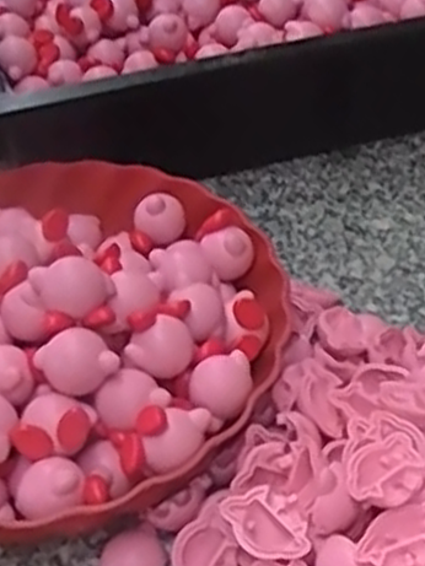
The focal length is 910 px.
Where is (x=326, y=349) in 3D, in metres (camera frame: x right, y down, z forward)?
(0.056, 0.033, 0.450)

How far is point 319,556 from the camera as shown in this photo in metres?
0.357

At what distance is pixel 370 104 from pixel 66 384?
0.300m

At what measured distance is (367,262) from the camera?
0.531 m

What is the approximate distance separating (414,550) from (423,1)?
44.8 cm

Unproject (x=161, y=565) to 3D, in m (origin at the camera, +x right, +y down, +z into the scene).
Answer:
(-0.022, 0.119, 0.389)

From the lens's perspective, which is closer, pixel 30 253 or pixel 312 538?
pixel 312 538

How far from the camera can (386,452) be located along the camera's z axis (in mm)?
364

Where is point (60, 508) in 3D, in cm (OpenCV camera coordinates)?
(-6.0, 8.9, 36.3)

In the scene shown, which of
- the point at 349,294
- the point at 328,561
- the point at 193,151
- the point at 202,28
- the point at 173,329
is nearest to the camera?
the point at 328,561

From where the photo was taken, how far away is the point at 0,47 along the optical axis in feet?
2.048

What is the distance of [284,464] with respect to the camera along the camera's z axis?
1.264 feet

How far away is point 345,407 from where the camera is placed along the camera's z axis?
40.7cm

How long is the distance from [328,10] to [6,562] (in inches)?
16.91

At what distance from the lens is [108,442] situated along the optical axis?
405 millimetres

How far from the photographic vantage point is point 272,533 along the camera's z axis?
1.213 ft

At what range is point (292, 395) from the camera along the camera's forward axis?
42.1 centimetres

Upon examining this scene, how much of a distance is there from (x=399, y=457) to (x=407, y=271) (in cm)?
18.1

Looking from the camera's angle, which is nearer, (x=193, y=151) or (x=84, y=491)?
(x=84, y=491)

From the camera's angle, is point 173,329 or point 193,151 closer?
point 173,329

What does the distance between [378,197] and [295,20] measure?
0.517 ft

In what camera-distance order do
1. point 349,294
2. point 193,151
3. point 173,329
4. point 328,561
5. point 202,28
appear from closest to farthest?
point 328,561 → point 173,329 → point 349,294 → point 193,151 → point 202,28

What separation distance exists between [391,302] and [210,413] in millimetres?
156
